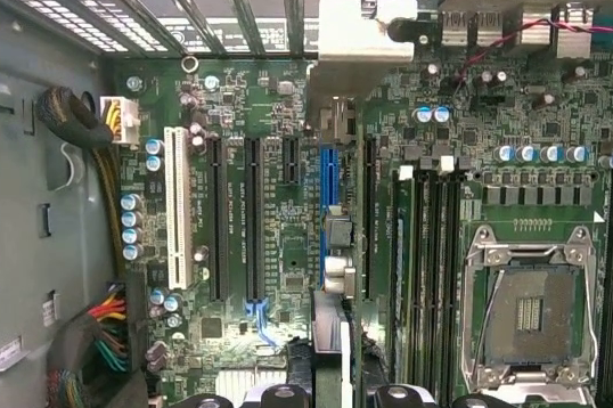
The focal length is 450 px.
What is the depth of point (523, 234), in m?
0.253
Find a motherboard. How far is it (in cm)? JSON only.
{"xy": [507, 187], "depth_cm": 24.5}
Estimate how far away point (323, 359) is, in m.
0.134
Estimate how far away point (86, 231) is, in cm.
22.5
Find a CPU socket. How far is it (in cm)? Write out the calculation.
Location: (530, 344)
Opposite edges: (527, 398), (529, 242)
Apparent size = √((529 − 527)² + (398 − 242)²) = 156 px
Actual size ≈ 8.9 cm
Depth = focal length × actual size ÷ apparent size = 450 × 8.9 ÷ 156 = 25.7 cm
